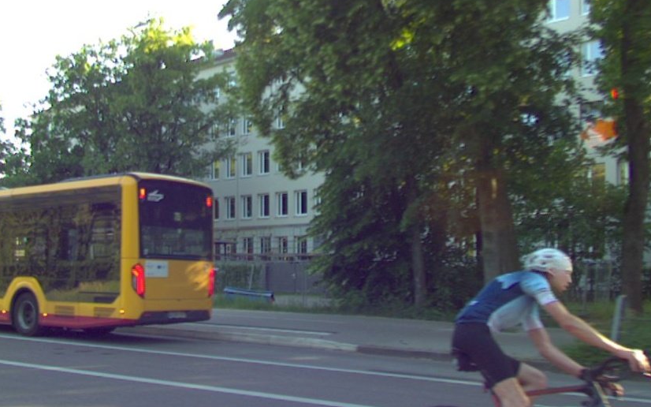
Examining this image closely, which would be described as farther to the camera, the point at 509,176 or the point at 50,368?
the point at 509,176

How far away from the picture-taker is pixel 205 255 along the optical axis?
52.7ft

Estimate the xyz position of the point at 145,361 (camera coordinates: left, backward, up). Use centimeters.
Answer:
(288, -1232, -248)

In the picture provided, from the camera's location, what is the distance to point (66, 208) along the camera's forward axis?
1542 cm

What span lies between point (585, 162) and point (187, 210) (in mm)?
12473

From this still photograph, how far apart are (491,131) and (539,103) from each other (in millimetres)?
975

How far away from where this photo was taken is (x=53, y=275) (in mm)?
15515

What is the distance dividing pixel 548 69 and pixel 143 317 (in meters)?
9.75

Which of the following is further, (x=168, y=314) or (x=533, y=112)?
(x=533, y=112)

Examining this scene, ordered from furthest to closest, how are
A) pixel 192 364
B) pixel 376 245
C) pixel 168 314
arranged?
1. pixel 376 245
2. pixel 168 314
3. pixel 192 364

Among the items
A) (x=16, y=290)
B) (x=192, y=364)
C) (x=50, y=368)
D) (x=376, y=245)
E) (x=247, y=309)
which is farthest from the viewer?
(x=247, y=309)

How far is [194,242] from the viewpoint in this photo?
51.8 feet

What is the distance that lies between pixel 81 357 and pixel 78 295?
2788 millimetres

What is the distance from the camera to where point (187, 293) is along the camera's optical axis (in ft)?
51.0

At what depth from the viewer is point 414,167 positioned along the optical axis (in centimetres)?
1732

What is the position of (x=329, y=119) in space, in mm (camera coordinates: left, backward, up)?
(-51, -23485, 2353)

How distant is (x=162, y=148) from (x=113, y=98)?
834 cm

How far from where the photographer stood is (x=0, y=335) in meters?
16.7

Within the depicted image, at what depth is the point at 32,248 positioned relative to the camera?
1980 centimetres

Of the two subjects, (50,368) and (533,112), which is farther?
(533,112)

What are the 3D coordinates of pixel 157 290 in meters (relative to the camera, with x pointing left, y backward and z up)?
(3.20, -14.76, -1.62)

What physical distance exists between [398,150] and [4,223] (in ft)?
28.7

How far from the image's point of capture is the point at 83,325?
1492 cm
